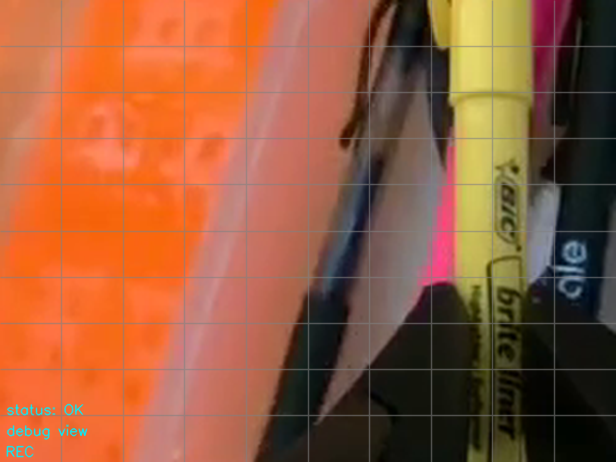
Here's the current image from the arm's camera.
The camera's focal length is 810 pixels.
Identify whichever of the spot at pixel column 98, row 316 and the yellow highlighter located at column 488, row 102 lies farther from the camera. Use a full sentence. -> Checking the spot at pixel column 98, row 316 against the yellow highlighter located at column 488, row 102, the farther from the camera turns out to be the spot at pixel column 98, row 316.
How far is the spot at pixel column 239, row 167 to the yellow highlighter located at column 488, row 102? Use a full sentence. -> The Euclidean distance from the spot at pixel column 239, row 167 to the yellow highlighter located at column 488, row 102 measures 3.2 in.
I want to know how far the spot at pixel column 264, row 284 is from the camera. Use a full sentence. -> The photo places the spot at pixel column 264, row 284 at a depth of 7.0 in.
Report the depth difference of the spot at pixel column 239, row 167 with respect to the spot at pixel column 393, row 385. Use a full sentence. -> Relative to the camera, the spot at pixel column 239, row 167 is deeper than the spot at pixel column 393, row 385 by 3.8 in.
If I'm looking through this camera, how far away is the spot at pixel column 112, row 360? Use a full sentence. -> The spot at pixel column 112, row 360 appears at a camera distance of 8.9 in.
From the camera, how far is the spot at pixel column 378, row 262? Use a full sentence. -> The distance from the camera to the spot at pixel column 378, row 262 is 6.9 in.
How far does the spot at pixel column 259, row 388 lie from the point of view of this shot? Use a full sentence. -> Measured from the camera, the spot at pixel column 259, row 388 is 7.1 in away.
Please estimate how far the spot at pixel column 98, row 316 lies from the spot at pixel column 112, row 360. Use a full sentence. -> The actual distance between the spot at pixel column 98, row 316 and the spot at pixel column 112, row 360 is close to 0.6 in.
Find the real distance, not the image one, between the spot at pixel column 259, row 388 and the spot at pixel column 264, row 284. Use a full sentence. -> Taking depth into account, the spot at pixel column 259, row 388 and the spot at pixel column 264, row 284 are 0.9 in apart.
